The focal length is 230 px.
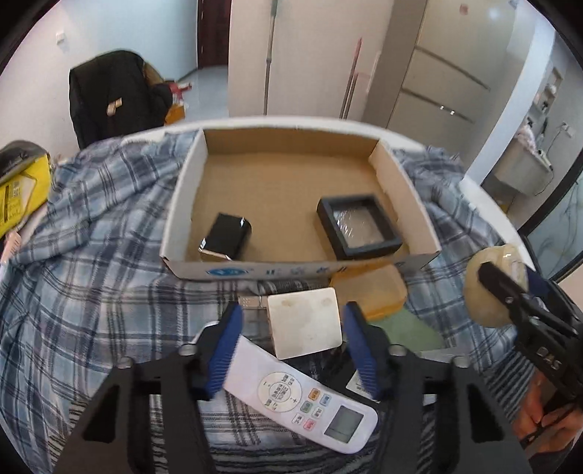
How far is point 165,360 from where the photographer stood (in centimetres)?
6.5

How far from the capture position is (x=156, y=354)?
13.8 centimetres

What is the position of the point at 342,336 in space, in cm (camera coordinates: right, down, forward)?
(3.9, 7.4, 15.6)

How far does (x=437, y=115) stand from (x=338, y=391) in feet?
4.276

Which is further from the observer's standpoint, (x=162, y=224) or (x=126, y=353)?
(x=162, y=224)

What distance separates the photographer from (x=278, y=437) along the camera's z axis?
11.4 centimetres

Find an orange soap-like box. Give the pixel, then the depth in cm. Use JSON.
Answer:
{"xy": [370, 293], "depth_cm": 15.9}

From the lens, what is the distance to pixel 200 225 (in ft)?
0.695

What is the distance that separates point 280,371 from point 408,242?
0.614 ft

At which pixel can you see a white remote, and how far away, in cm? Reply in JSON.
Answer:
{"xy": [303, 397], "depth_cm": 12.3}

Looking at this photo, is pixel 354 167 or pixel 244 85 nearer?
pixel 354 167

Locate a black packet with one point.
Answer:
[358, 382]

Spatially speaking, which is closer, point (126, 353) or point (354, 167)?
point (126, 353)

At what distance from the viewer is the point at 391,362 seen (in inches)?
2.66

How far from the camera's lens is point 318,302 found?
0.500 feet

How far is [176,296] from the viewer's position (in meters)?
0.164

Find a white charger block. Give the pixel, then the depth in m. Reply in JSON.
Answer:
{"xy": [303, 326], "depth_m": 0.146}

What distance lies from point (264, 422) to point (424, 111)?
1305 millimetres

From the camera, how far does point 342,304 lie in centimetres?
15.6

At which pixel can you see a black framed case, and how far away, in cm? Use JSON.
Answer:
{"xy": [358, 225], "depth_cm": 23.3}

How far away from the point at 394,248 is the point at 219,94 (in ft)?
9.286

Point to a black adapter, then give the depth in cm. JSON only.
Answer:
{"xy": [226, 235], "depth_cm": 17.4}

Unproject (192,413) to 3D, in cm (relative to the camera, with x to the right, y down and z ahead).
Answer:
(-2.7, 4.8, 4.4)
